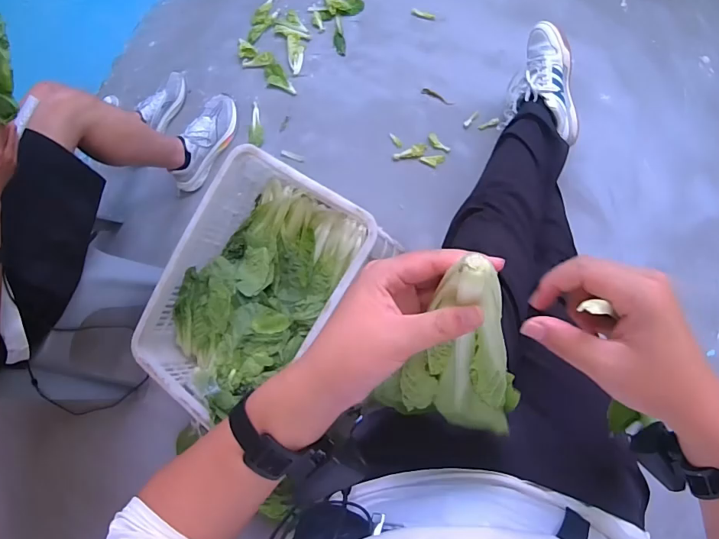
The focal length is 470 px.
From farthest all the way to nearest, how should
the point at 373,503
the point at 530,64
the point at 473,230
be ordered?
the point at 530,64, the point at 473,230, the point at 373,503

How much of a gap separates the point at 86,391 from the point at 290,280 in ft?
2.086

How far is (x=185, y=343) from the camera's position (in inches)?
40.46

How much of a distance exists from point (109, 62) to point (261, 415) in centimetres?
167.4

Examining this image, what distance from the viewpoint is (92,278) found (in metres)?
0.921

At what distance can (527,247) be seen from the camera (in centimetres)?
67.6

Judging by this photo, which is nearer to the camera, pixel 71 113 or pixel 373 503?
pixel 373 503

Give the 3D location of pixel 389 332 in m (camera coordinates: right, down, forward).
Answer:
(0.019, 0.040, 0.300)

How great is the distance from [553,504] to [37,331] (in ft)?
3.239

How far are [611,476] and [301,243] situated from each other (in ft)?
2.480

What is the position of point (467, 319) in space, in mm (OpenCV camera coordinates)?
(67, 32, 289)

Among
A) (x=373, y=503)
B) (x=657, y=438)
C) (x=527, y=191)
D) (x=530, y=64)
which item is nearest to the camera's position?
(x=657, y=438)

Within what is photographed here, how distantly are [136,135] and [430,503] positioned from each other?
93.6 centimetres

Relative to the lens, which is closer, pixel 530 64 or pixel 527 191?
pixel 527 191

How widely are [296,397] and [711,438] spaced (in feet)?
0.933

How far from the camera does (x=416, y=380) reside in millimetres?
378

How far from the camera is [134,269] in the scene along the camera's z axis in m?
1.000

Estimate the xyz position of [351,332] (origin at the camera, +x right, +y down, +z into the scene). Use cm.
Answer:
(-0.6, 4.1, 30.5)

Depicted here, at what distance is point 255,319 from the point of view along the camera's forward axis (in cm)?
95.0

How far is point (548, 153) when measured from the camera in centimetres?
82.3

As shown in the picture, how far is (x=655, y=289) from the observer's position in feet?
0.785

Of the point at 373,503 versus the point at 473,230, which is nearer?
the point at 373,503

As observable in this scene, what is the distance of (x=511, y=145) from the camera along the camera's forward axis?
0.827 metres
